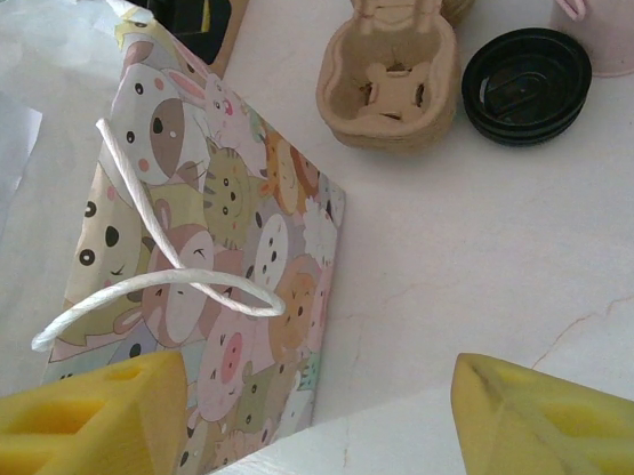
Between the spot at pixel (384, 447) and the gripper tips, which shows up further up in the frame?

the gripper tips

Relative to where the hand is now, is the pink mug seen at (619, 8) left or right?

right

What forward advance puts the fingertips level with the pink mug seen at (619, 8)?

approximately 25.3 cm

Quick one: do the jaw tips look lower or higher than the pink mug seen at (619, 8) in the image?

lower

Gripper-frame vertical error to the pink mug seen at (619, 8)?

up by 6.1 cm

